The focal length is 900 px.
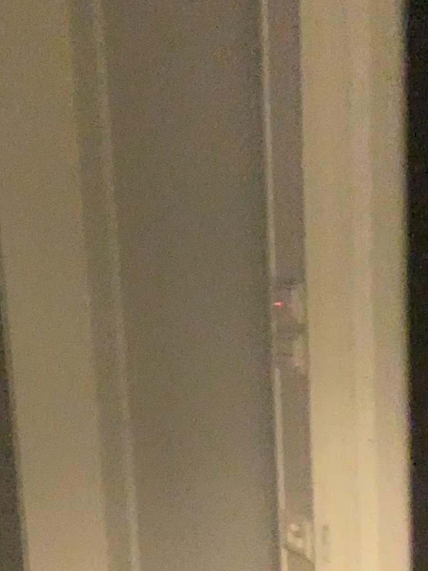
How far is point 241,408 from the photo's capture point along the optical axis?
2154mm

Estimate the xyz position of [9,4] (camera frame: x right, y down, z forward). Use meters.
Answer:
(-0.55, -0.76, 2.41)

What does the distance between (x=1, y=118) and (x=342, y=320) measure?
3.89 feet

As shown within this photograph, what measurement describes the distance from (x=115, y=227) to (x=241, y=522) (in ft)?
2.88

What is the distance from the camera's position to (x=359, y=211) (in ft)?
5.62

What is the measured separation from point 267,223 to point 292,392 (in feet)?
1.16

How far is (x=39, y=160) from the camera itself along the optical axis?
2.53 m

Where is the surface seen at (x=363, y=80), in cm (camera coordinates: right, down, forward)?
(27, -38, 168)

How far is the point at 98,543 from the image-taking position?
273cm

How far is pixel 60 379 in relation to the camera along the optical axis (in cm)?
262

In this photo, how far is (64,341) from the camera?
8.60ft

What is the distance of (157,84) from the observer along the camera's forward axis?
228 cm

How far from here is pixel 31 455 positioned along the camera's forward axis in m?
2.60

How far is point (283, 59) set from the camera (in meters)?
1.78

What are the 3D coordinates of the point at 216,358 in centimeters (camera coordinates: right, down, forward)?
(1, 18, 222)

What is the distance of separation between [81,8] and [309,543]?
61.3 inches
